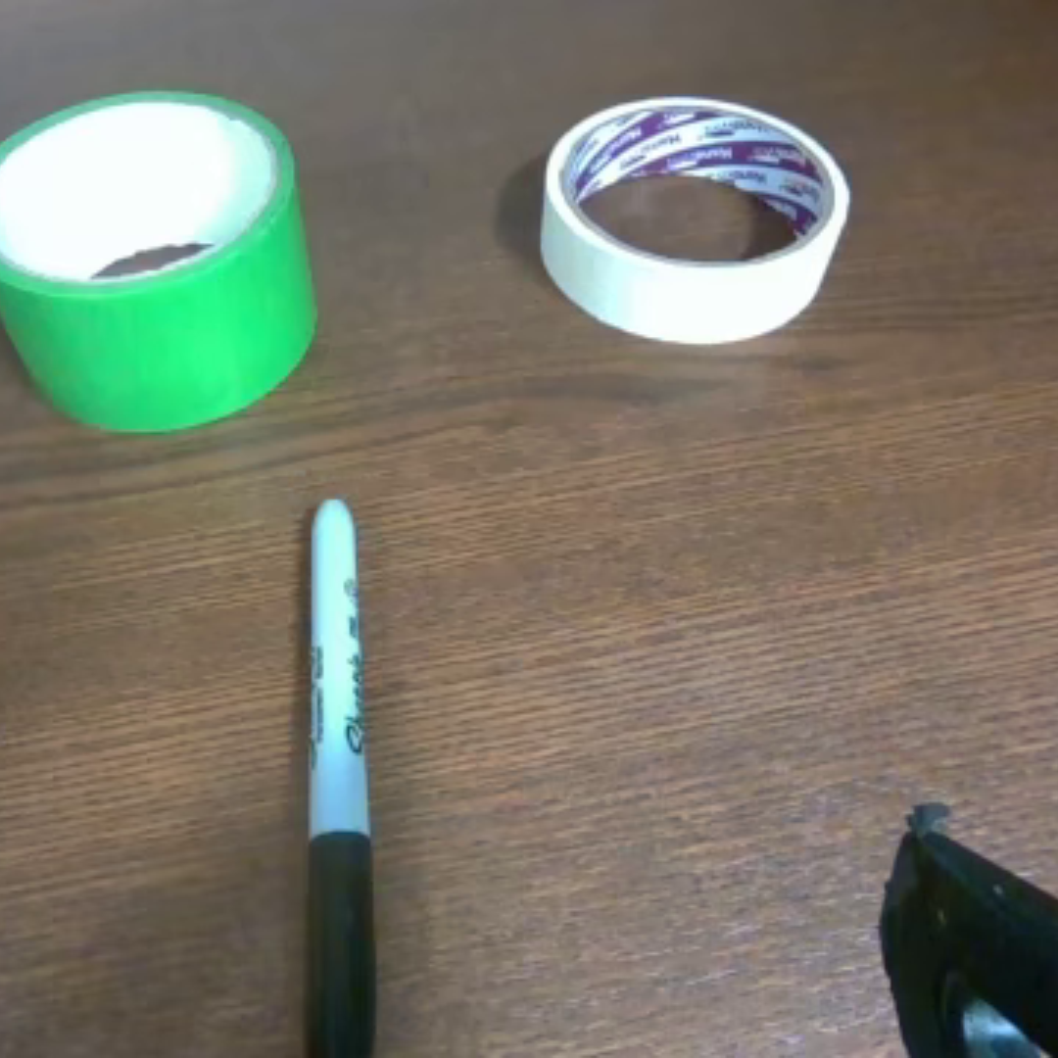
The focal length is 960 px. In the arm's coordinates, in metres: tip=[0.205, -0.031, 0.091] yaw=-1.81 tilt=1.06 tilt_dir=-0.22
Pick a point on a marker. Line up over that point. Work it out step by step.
Marker: at (342, 927)
Going straight down, the gripper lands at: (438, 1035)
Gap right in the image ≈ -0.017 m
Gap up in the image ≈ 0.016 m
Image right, in the arm's axes = (cos(yaw), sin(yaw)) = (cos(-1.81), sin(-1.81)) = (-0.237, -0.972)
Image up, in the arm's axes = (-sin(yaw), cos(yaw)) = (0.972, -0.237)
Move = gap right × image right + gap up × image up = -0.017 × (-0.237, -0.972) + 0.016 × (0.972, -0.237) = (0.020, 0.013) m
New position = tip + move = (0.205, -0.031) + (0.020, 0.013) = (0.225, -0.018) m
Distance to move = √(0.020² + 0.013²) = 0.024 m
Already lined up (within 0.02 m)? 0.024 ≥ 0.02, so no
